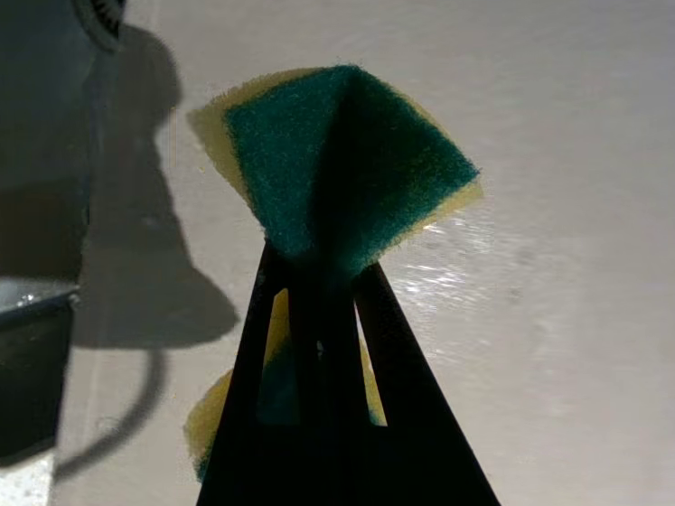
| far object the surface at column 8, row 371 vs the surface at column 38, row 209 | The surface at column 38, row 209 |
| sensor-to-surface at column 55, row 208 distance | 50 cm |
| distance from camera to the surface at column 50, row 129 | 51 cm |
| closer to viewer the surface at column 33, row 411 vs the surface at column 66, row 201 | The surface at column 33, row 411 |
